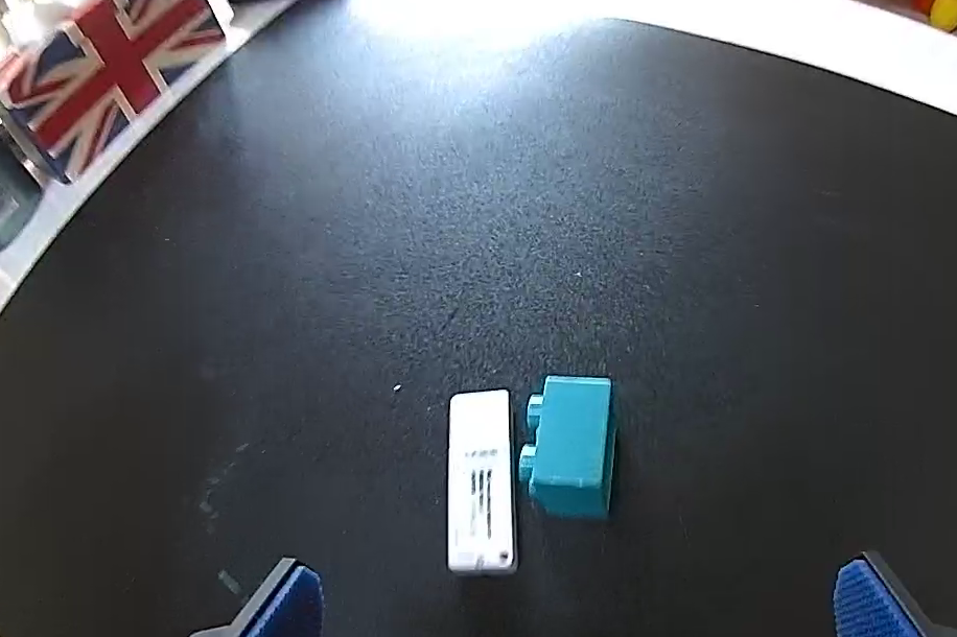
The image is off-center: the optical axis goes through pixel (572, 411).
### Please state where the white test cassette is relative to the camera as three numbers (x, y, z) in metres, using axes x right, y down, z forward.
-0.028, 0.029, 0.192

